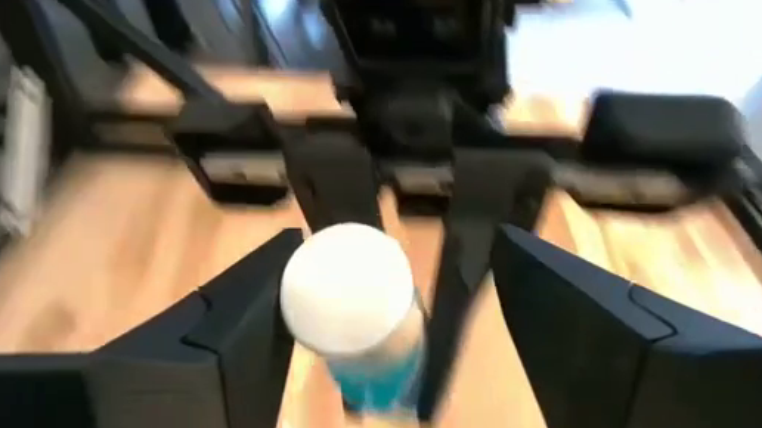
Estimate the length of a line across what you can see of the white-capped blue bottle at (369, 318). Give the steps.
Physical size ≈ 2.5 cm
Edge pixels: (284, 318), (424, 318)
Size in pixels = 424 - 284 = 140 px
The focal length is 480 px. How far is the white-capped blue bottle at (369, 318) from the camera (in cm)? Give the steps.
Depth = focal length × physical size / size in pixels = 480 × 2.5 / 140 = 8.6 cm
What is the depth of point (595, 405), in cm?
7.0
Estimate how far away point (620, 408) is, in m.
0.064
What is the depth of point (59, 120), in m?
0.500
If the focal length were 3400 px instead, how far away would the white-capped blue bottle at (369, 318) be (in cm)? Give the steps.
Depth = focal length × physical size / size in pixels = 3400 × 2.5 / 140 = 60.7 cm
